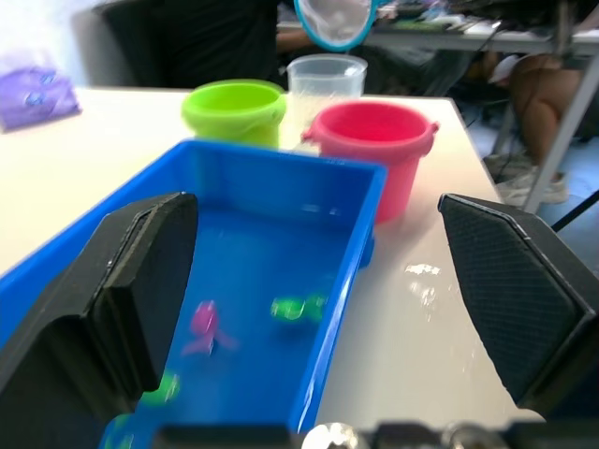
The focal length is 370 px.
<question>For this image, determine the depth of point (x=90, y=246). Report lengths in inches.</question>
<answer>Roughly 2.5 inches from the viewpoint.</answer>
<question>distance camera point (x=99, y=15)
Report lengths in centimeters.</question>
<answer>It's 79.3 centimeters away.</answer>
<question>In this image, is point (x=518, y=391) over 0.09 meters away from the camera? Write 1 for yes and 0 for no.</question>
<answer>0</answer>
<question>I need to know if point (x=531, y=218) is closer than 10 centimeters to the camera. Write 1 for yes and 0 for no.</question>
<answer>1</answer>
